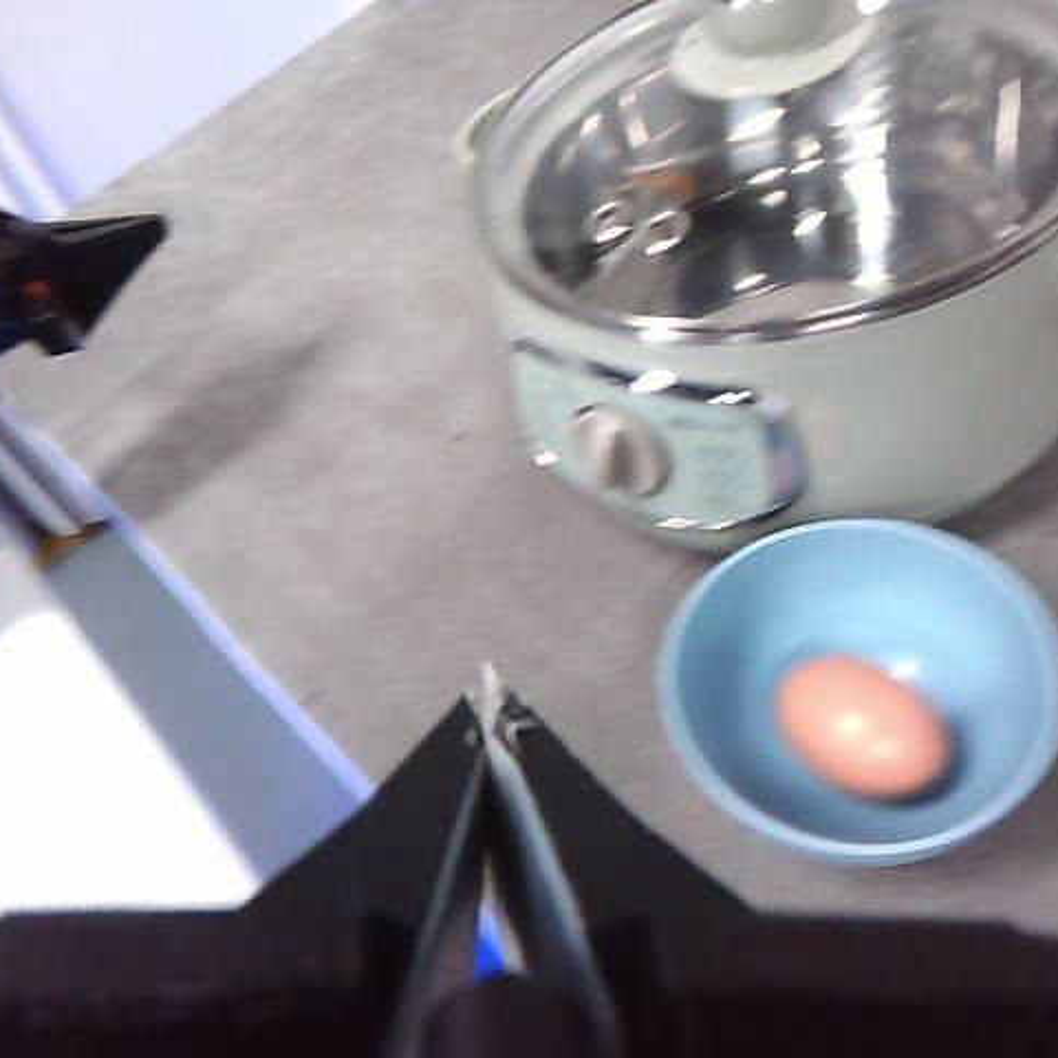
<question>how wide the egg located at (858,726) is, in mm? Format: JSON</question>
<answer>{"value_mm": 41}</answer>
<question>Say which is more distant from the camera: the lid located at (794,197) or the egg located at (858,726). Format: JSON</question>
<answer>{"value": "lid"}</answer>
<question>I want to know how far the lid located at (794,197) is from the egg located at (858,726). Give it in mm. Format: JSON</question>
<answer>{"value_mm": 254}</answer>
